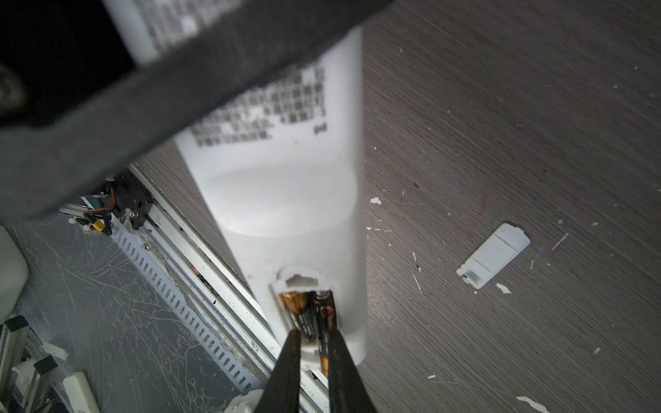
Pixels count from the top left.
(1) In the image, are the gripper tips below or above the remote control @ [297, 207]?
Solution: Below.
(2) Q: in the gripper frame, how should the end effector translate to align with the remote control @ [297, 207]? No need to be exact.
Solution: Left: 0cm; up: 6cm.
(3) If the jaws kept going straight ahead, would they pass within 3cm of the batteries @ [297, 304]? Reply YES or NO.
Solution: YES.
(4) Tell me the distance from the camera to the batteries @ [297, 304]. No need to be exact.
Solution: Around 9cm.
